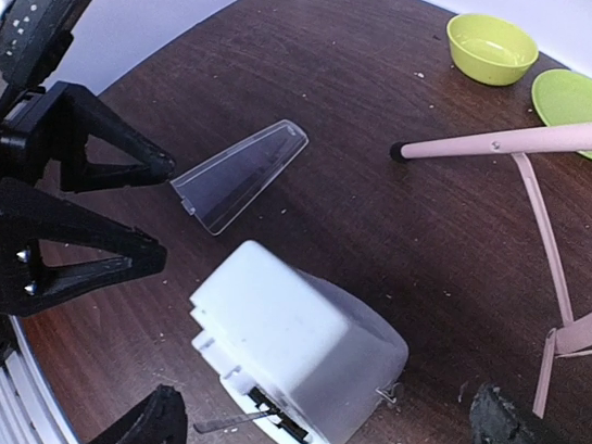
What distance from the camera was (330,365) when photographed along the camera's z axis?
92mm

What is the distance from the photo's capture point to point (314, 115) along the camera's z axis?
0.388 meters

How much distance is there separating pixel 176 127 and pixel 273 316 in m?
0.375

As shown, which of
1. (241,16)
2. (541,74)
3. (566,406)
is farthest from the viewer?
(241,16)

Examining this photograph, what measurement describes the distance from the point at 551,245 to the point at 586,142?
0.093 meters

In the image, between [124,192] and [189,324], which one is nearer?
[189,324]

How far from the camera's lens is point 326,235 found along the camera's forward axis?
1.041ft

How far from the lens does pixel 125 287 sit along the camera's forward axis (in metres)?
0.321

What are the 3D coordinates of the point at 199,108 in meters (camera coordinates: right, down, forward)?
(-0.118, -0.137, 0.423)

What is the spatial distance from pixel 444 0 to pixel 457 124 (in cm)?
29.4

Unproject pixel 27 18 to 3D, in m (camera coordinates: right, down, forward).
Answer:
(-0.096, -0.070, 0.092)

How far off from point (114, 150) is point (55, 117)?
26.5 cm

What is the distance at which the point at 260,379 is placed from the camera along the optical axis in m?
0.085

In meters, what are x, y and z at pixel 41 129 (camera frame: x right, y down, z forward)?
(-0.123, -0.043, 0.145)

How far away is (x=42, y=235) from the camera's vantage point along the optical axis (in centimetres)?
11.6

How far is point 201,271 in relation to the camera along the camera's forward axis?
1.043 ft

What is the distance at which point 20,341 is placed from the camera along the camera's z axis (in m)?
0.306

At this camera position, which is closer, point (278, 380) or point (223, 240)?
point (278, 380)

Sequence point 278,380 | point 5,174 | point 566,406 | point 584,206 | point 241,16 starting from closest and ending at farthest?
point 278,380 < point 5,174 < point 566,406 < point 584,206 < point 241,16

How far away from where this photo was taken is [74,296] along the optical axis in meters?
0.144

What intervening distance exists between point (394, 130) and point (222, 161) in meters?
0.181

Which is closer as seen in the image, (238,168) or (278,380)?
(278,380)

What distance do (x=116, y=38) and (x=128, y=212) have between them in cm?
31.1
